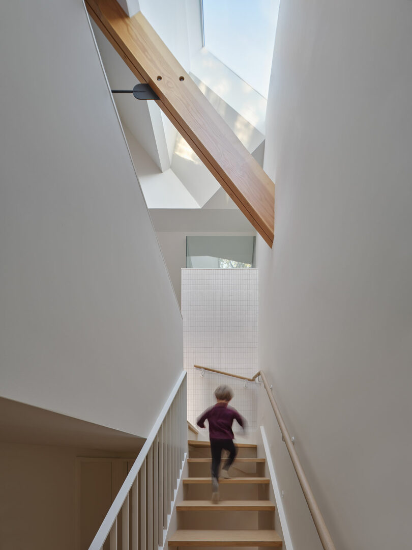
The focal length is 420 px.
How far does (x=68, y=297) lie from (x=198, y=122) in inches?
107

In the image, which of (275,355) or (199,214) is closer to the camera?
(275,355)

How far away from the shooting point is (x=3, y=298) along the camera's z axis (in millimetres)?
1036

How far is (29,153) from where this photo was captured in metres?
1.18

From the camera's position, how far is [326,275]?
2.01m

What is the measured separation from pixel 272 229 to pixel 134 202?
197cm

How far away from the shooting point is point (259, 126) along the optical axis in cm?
545

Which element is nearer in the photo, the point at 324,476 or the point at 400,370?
the point at 400,370

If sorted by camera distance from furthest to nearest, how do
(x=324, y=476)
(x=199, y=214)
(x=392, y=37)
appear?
(x=199, y=214) → (x=324, y=476) → (x=392, y=37)

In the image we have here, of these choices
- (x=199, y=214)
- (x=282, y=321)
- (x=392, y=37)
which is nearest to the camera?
(x=392, y=37)

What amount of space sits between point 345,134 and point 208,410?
3237mm

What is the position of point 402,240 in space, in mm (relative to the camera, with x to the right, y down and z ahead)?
(552, -97, 1187)

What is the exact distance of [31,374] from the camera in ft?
3.92

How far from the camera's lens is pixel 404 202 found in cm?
117

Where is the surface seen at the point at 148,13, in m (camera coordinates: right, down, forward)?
(-0.55, -2.48, 4.01)

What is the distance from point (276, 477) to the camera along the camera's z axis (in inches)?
146

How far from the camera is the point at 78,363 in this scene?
5.01 feet

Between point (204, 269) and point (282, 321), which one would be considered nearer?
point (282, 321)

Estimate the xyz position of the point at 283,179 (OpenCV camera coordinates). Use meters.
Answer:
(0.64, -0.79, 3.47)

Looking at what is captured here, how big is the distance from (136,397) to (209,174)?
4.38 metres

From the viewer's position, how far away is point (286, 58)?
3463 millimetres

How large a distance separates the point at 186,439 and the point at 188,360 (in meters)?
2.06

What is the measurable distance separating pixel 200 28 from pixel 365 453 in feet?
16.5
